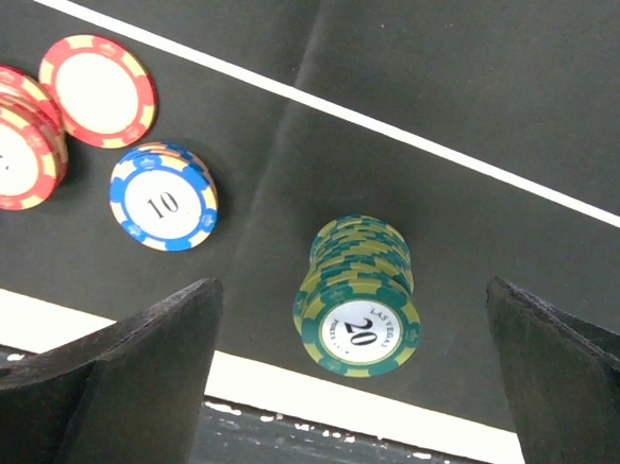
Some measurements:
less depth (pixel (419, 401) vs pixel (418, 248)): pixel (418, 248)
pixel (107, 387) z-depth (cm): 8.5
depth of pixel (132, 27) (cm): 16.5
pixel (321, 331) distance from viewpoint (cm): 14.6
distance pixel (132, 27) to pixel (419, 401) (cm): 21.2
range to pixel (521, 302) (cm): 11.6
pixel (234, 38) distance from lens (cm): 16.4
Euclidean pixel (234, 38)–pixel (418, 248) (cm): 10.9
